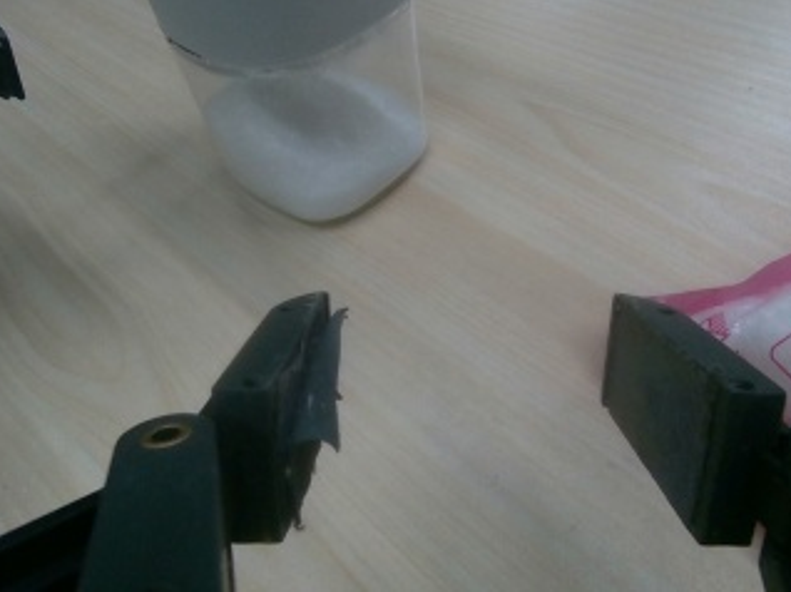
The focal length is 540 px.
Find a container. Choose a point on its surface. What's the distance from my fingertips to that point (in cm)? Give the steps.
Where the fingertips would meet: at (462, 324), depth: about 11.2 cm
Container: at (297, 63), depth: about 15.6 cm
Ahead = object depth - fingertip depth = 15.6 - 11.2 = 4.4 cm
Right of the fingertips: about -4.4 cm
Down from the fingertips: about -7.3 cm
Total distance = sqrt(ahead^2 + right^2 + down^2) = sqrt(4.4^2 + (-4.4)^2 + (-7.3)^2) = 9.6 cm
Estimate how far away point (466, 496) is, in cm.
14.8
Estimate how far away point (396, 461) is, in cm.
15.5
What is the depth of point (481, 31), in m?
0.29
